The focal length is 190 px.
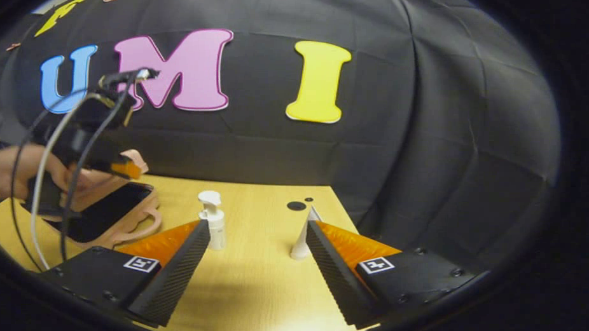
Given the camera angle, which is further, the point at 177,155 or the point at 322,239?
the point at 177,155

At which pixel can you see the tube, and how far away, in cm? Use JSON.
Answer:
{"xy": [301, 241], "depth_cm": 31.7}

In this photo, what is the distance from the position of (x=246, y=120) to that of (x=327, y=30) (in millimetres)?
397

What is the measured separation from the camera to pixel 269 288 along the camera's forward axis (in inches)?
10.41

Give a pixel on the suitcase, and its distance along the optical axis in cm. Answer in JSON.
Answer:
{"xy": [115, 216], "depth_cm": 24.8}

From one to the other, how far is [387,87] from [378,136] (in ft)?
0.65

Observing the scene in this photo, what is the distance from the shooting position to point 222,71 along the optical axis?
40.5cm

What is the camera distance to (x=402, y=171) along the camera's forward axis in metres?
0.67

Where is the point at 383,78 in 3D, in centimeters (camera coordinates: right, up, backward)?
(31.4, 31.3, -50.9)

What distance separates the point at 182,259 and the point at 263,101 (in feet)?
1.54

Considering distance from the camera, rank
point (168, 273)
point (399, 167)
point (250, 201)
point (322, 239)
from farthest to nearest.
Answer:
point (399, 167)
point (250, 201)
point (322, 239)
point (168, 273)

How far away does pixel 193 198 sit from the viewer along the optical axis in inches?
19.13

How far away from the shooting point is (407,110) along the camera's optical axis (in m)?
0.58

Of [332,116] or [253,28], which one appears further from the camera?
[332,116]

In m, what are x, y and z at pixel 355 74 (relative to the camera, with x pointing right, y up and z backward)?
(0.199, 0.301, -0.486)

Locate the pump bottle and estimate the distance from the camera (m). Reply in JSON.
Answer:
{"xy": [214, 228], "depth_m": 0.301}

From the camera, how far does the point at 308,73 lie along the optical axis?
456mm

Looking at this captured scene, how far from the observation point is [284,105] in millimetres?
491

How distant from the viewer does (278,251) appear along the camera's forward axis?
1.178ft

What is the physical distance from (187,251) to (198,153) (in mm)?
504
